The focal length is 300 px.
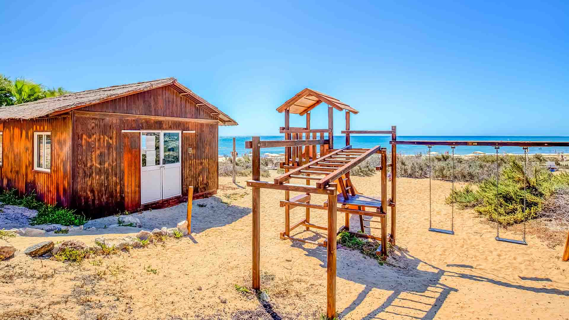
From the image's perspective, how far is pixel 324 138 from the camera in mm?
7465

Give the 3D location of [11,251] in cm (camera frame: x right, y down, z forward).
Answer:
(-416, 139, 451)

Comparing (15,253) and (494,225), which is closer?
(15,253)

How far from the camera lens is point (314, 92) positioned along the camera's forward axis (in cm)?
674

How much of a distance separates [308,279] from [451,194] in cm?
819

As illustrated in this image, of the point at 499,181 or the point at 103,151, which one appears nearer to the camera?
the point at 103,151

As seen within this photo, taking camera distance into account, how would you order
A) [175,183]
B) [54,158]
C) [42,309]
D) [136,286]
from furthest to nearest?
[175,183] > [54,158] > [136,286] > [42,309]

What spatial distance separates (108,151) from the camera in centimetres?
810

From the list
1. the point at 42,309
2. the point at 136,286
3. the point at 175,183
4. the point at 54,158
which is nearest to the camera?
the point at 42,309

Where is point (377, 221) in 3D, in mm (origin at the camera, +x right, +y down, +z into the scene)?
(2389, 1589, 7609)

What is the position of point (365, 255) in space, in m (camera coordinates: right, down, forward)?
(1.68, 1.99, 6.17)

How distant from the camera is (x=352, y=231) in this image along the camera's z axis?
24.9 ft

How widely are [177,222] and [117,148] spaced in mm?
2709

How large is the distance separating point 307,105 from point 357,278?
4245 mm

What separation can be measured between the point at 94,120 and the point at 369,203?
7202mm

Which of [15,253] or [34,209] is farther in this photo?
[34,209]

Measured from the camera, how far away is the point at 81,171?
757 cm

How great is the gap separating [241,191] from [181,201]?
3386 millimetres

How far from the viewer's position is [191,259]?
5.53m

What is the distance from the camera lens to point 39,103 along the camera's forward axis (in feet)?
34.2

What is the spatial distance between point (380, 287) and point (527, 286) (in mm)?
2631

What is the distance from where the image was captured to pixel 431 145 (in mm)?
6812

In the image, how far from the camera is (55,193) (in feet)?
26.2
